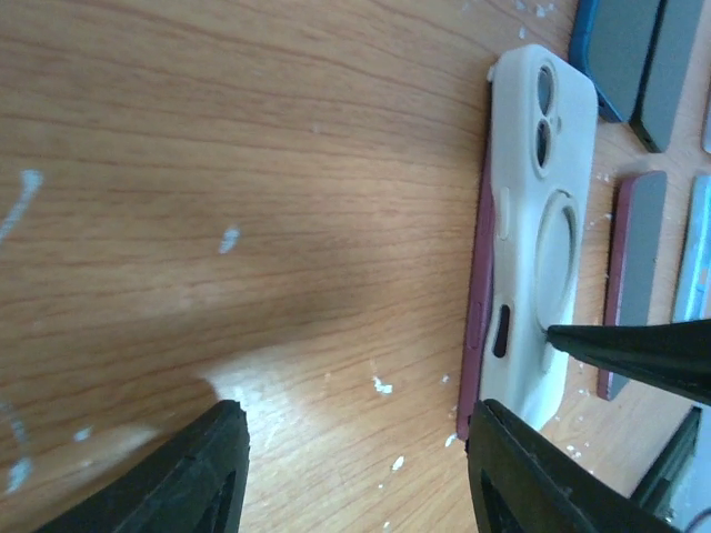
Between pixel (136, 383) and pixel (669, 307), what's the distance in millimetres? Tell me briefly. -> The distance from pixel (136, 383) to pixel (669, 307) is 465 mm.
Find the distance between pixel (470, 86) and the camera. [millimetres] Tell me briefly. -> The scene depth at pixel (470, 86) is 142 mm.
I need to know: is pixel (651, 415) nearer the camera than pixel (319, 374) is? -> No.
Straight-line distance, pixel (470, 86) to pixel (319, 374) in millimetres? Tell me briefly. -> The distance separating pixel (470, 86) and pixel (319, 374) is roughly 104 mm.
Say which is more distant from the camera: pixel (653, 482) or pixel (136, 383). Answer in a sentence. -> Seen from the camera, of pixel (653, 482) and pixel (136, 383) the further one is pixel (653, 482).
Pixel (259, 144) and pixel (669, 307): which one is nearer to the camera? Answer in a sentence. -> Of pixel (669, 307) and pixel (259, 144), the one nearer the lens is pixel (259, 144).
